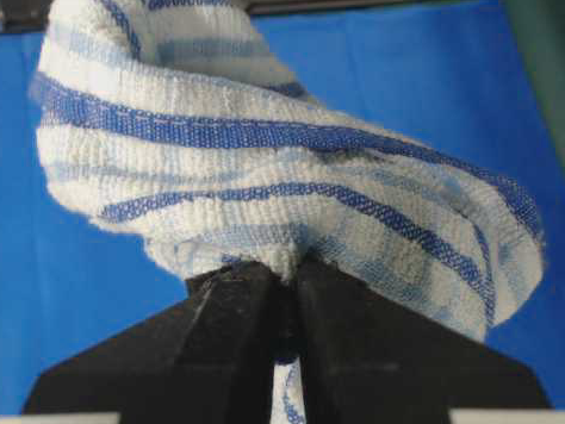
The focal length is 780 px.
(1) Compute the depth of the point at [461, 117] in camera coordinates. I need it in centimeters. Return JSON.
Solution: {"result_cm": 66.7}
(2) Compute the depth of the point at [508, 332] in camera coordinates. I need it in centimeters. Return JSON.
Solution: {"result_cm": 57.6}
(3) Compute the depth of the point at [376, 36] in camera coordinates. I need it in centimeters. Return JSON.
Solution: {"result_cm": 69.8}
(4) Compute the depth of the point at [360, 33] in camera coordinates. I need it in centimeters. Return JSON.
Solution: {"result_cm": 69.7}
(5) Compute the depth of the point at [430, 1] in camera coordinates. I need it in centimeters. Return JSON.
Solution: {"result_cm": 72.3}
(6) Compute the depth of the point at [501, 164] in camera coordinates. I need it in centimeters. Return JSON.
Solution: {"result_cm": 64.9}
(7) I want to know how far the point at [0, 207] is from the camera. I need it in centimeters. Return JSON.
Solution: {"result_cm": 58.5}
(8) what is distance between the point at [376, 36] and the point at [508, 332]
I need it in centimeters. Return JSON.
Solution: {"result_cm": 28.9}
